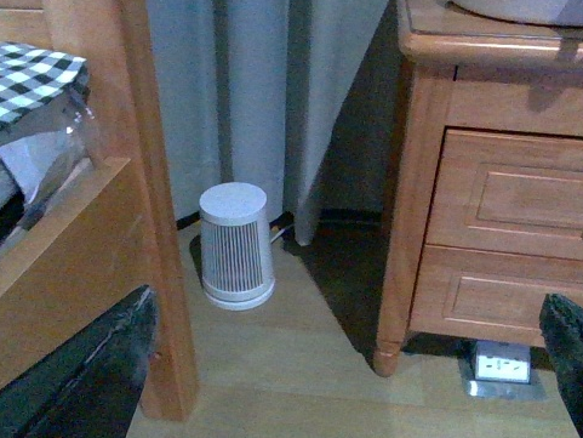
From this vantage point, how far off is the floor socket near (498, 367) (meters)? 0.677m
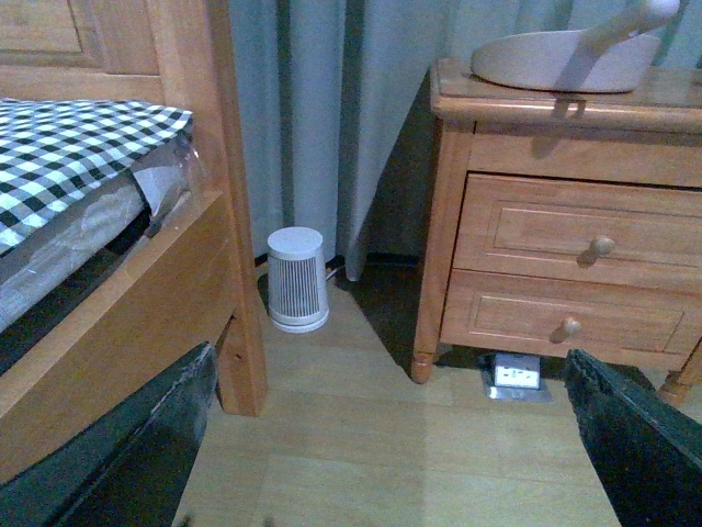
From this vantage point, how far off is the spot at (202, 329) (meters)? 0.460m
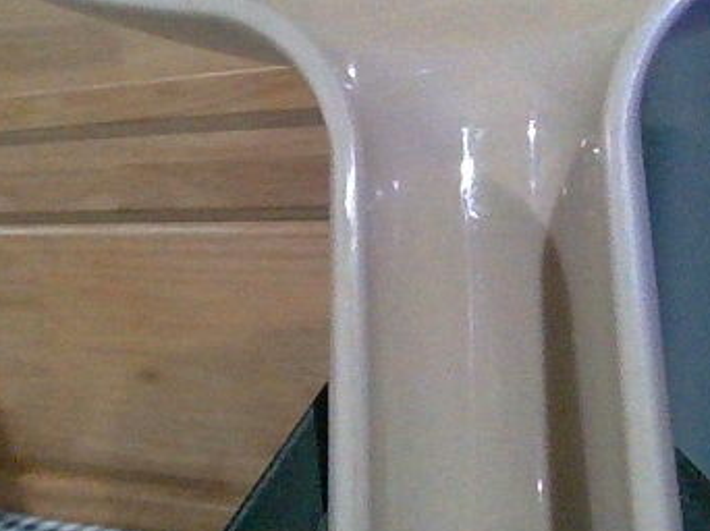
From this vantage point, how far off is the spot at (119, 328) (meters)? 0.644m
